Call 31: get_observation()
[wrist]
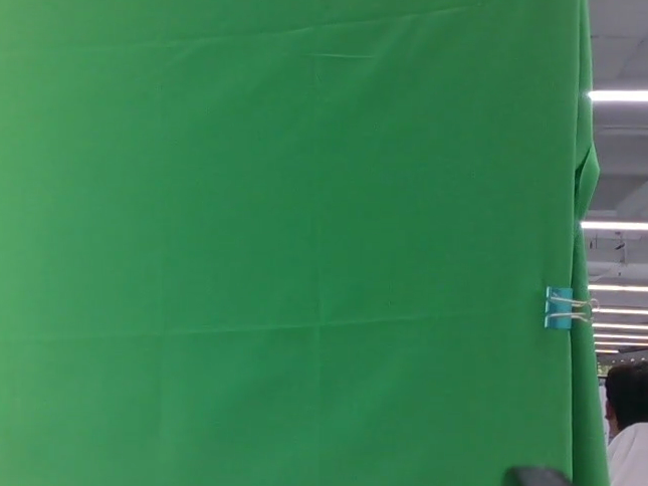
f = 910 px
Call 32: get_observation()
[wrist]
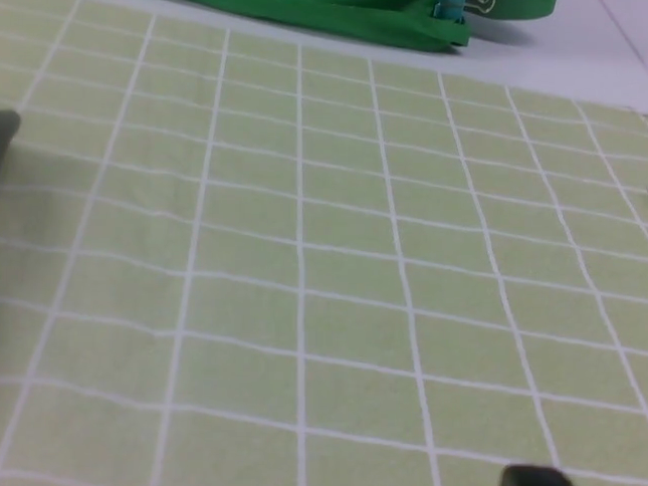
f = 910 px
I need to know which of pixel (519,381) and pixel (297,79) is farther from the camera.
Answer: pixel (297,79)
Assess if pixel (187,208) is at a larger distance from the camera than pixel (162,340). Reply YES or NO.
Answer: YES
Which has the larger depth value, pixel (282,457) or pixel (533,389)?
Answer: pixel (533,389)
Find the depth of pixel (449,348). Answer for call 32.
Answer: 38.4 cm
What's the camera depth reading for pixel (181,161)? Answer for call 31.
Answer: 77.6 cm
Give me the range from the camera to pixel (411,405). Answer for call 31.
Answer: 71.4 cm
